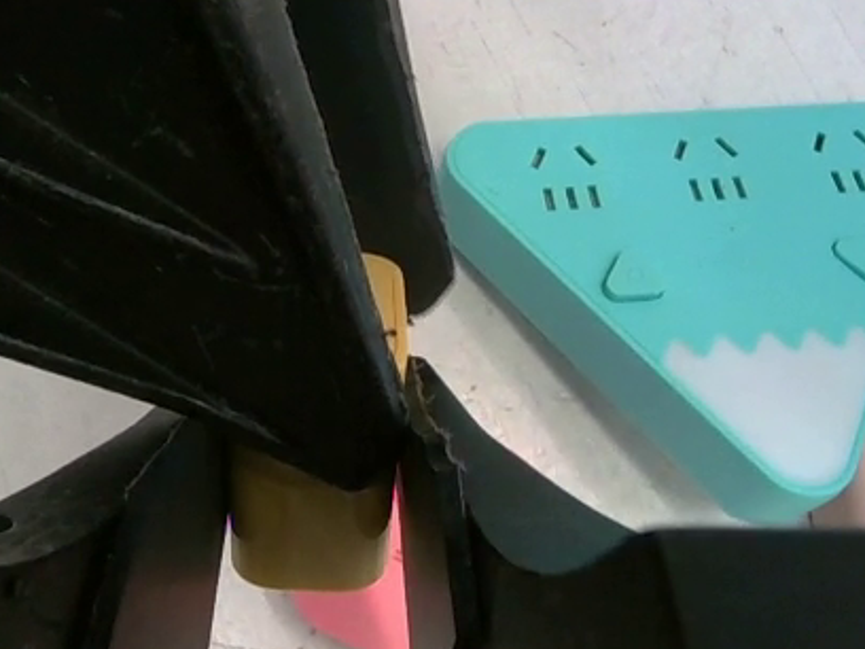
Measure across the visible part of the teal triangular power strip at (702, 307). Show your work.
Physical size ≈ 10.9 cm
Opposite edges: (693, 113), (712, 495)
Size in the image = √((712 − 693)² + (495 − 113)²) = 382 px
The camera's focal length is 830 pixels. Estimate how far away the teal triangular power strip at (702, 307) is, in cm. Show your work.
Distance = focal length × physical size / size in the image = 830 × 10.9 / 382 = 23.7 cm
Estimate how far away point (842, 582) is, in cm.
3.3
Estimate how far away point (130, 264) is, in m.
0.10
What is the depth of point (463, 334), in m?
0.26
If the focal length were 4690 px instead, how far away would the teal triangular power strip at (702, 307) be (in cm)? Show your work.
Distance = focal length × physical size / size in the image = 4690 × 10.9 / 382 = 133.8 cm
